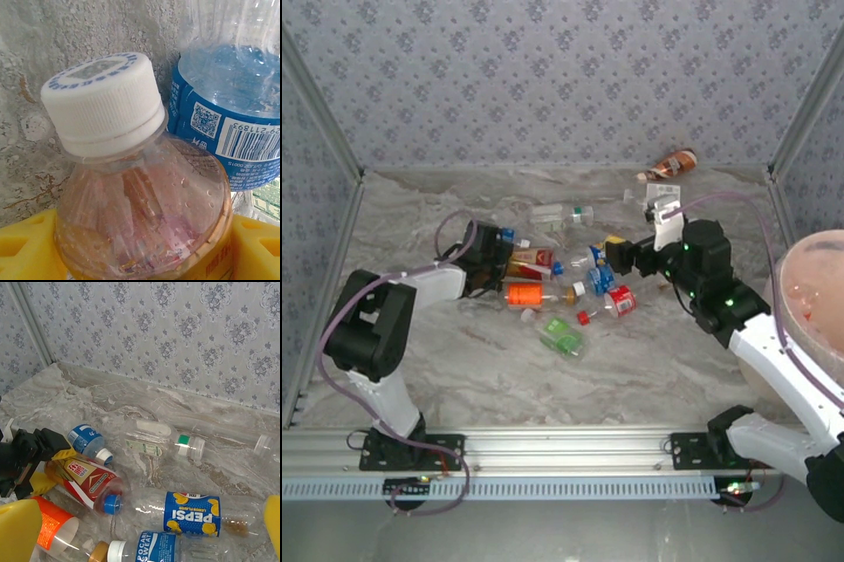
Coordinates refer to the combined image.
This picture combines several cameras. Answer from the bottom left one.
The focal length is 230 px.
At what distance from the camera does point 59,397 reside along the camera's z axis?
66.1 centimetres

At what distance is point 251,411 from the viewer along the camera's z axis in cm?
51.7

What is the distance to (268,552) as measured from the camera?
31.0cm

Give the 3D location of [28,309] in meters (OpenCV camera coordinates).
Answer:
(-0.357, -0.364, 0.744)

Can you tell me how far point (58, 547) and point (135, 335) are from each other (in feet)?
1.650

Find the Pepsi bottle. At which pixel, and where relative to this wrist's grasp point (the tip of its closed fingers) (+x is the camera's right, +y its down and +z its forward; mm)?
[193, 514], offset (68, 91, 213)

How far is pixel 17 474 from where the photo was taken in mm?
336

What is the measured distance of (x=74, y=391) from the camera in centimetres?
66.9

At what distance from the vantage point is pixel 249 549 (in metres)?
0.316

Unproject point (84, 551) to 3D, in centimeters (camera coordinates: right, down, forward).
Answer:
(-8.4, 19.7, 34.6)

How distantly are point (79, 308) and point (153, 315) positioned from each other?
0.240m

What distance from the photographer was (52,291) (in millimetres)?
660

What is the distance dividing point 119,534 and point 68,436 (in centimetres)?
20.6

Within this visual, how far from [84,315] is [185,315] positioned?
0.308m

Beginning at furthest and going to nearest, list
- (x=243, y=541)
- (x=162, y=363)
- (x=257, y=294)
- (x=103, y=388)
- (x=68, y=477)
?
(x=103, y=388), (x=162, y=363), (x=257, y=294), (x=68, y=477), (x=243, y=541)

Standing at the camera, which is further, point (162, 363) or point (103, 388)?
point (103, 388)

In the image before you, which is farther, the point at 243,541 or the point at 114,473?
the point at 114,473

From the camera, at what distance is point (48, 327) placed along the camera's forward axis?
2.534 ft
